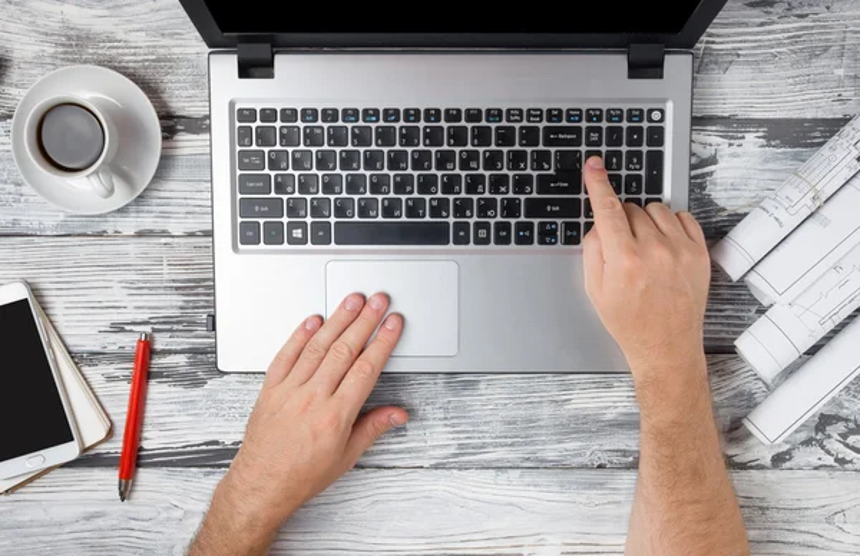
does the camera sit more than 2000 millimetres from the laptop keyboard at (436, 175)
No.
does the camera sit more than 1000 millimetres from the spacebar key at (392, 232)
No.
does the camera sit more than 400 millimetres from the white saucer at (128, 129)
Yes.
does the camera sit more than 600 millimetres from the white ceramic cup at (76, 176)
Yes.
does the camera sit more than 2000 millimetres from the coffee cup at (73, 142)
No.
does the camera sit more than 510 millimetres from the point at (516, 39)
Yes.
